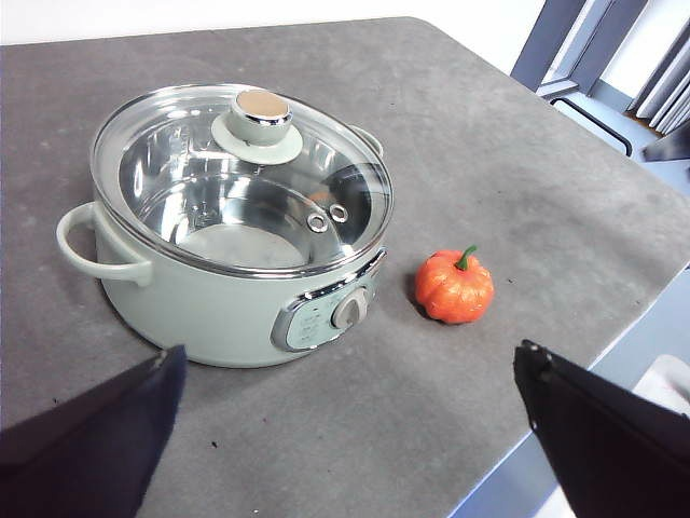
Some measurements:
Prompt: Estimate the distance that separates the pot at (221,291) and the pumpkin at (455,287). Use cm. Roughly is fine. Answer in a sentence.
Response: Measured in 3D, the distance from the pot at (221,291) to the pumpkin at (455,287) is 25 cm.

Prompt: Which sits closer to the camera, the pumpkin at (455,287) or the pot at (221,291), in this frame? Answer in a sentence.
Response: Between the pumpkin at (455,287) and the pot at (221,291), the lens is nearest to the pot.

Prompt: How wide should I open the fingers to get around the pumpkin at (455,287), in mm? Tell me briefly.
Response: Edge to edge, the pumpkin at (455,287) spans 83 mm.

